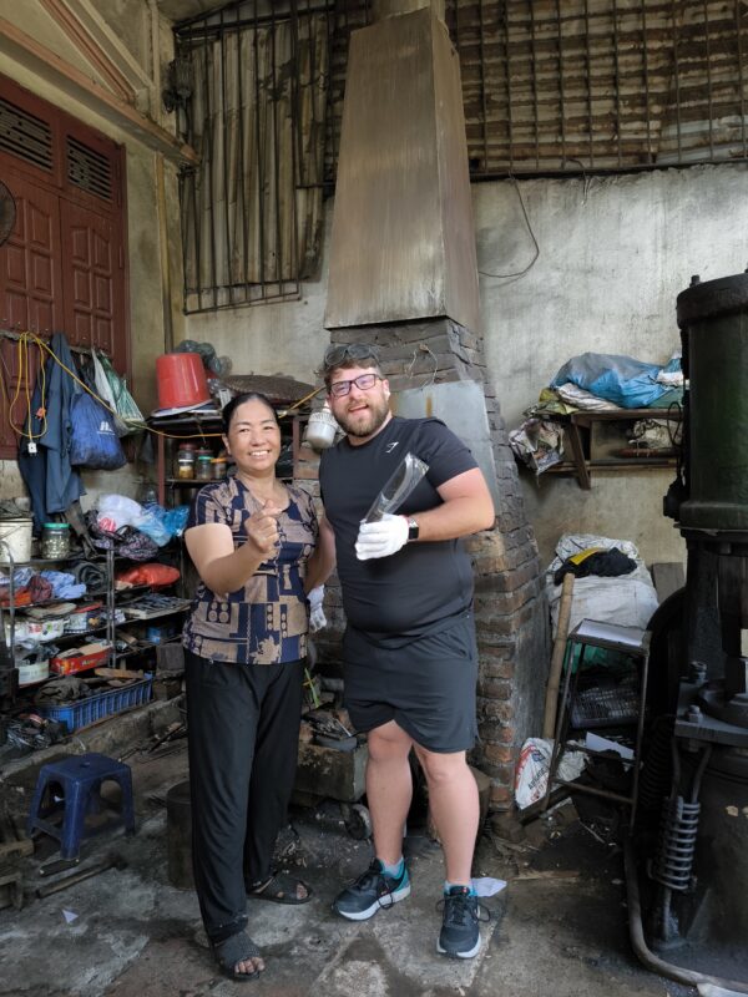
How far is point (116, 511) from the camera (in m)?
5.26
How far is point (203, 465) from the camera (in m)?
5.76
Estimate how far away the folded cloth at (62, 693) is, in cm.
447.3
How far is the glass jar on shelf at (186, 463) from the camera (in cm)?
578.5
